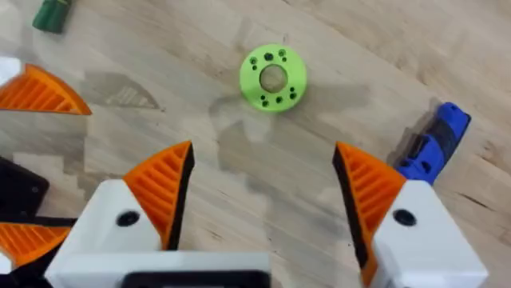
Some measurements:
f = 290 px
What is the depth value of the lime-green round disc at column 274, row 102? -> 392 mm
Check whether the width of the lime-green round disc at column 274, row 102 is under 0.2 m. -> yes
